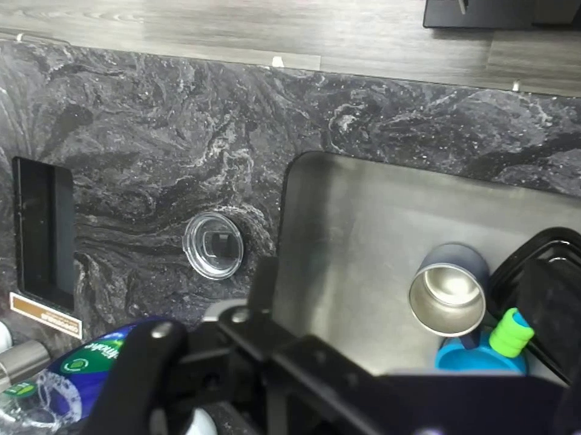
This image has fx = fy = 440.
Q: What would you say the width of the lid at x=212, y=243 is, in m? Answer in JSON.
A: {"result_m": 0.093}
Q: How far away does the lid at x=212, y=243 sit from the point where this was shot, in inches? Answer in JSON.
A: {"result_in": 23.7}
